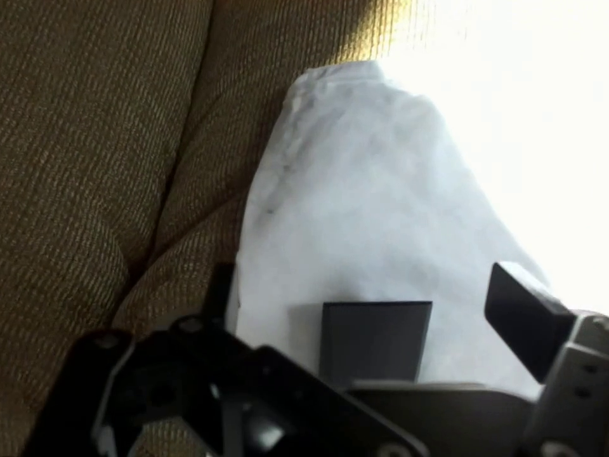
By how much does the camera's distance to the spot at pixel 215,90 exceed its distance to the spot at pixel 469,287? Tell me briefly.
89 mm farther.
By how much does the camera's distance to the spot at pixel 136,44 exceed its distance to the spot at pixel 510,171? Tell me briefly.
52 mm farther.
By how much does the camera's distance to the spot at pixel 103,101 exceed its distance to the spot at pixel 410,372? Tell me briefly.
54 mm farther.
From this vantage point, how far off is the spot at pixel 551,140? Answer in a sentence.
I'd say 249 mm.
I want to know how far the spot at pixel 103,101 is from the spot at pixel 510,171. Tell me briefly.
Close to 233 mm.
